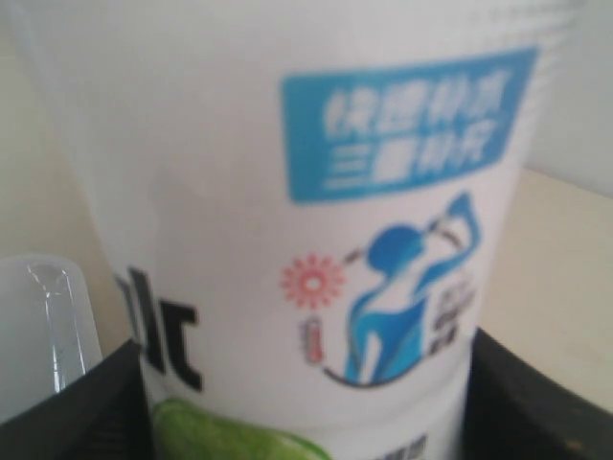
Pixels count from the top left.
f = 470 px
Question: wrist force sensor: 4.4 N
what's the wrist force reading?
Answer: 4.4 N

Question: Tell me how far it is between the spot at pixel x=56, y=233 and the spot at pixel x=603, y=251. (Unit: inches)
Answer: 11.6 in

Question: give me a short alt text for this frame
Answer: White printed package seen close up

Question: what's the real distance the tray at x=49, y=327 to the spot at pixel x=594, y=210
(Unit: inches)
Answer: 12.1 in

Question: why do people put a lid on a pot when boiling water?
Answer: The lid traps heat, so the water boils faster.

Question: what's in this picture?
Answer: A close-up of a white item with a blue Chinese text panel and a blue figure drinking, held over a tan surface with a clear plastic container at the left.

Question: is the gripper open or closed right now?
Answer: Open, around an object

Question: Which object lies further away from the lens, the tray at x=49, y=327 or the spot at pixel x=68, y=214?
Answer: The spot at pixel x=68, y=214

